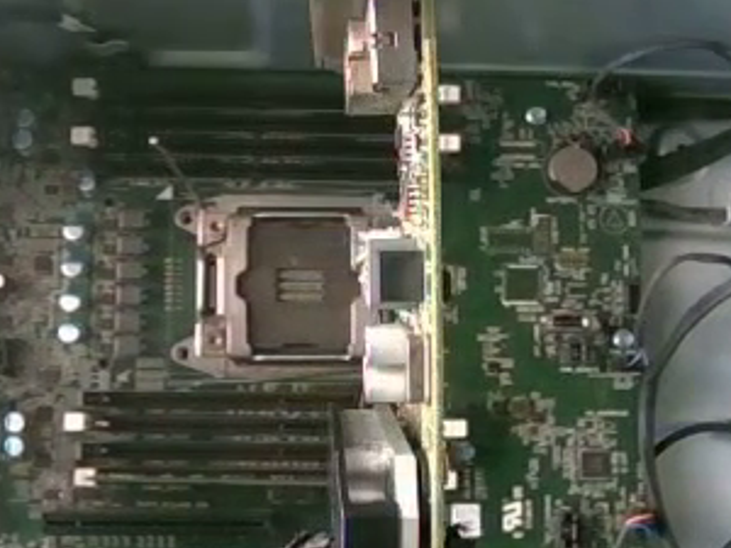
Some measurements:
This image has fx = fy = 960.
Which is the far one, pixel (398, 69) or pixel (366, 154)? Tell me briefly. Pixel (366, 154), it's more distant.
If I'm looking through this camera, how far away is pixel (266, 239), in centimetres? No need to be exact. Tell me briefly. About 39 cm.
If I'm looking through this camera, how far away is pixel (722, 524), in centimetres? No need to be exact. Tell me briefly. Its depth is about 41 cm.
